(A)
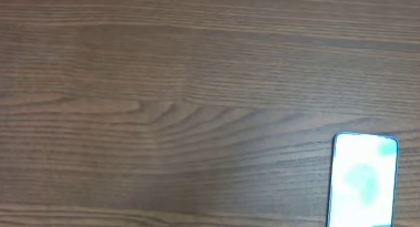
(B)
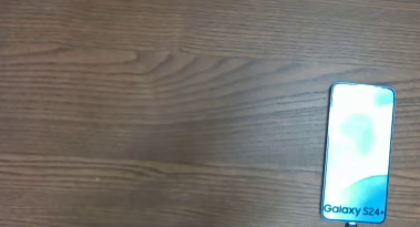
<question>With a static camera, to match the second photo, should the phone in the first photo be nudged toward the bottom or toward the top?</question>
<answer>Toward the top</answer>
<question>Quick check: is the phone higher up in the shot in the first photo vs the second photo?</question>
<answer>No</answer>
